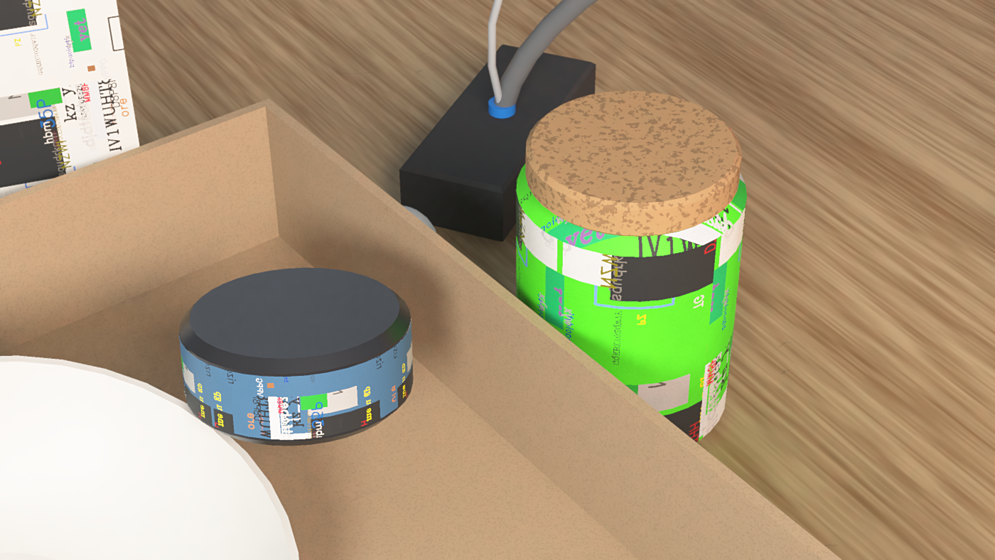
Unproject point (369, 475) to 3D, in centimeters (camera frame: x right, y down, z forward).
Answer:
(-5.1, 7.8, 67.3)

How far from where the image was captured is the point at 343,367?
1.935 ft

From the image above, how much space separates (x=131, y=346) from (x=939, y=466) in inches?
13.60

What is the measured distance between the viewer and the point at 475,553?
0.639 metres

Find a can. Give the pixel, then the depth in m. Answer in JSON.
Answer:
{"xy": [296, 356], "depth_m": 0.588}

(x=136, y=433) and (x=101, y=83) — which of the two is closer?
(x=136, y=433)

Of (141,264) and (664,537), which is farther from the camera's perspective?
(141,264)

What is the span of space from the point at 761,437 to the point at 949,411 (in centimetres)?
8.2

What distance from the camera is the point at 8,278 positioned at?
2.357ft

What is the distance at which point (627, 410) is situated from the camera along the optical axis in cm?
60.2

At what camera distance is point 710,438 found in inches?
27.31

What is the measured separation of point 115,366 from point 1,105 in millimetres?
120

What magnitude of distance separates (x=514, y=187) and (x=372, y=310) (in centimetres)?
19.2

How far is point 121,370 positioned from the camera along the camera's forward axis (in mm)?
725

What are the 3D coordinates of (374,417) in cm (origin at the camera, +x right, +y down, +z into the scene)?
(-4.4, 4.9, 60.6)

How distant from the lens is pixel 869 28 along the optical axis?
3.161 ft

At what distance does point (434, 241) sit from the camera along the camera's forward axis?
2.219 ft

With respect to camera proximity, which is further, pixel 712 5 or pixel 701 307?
pixel 712 5
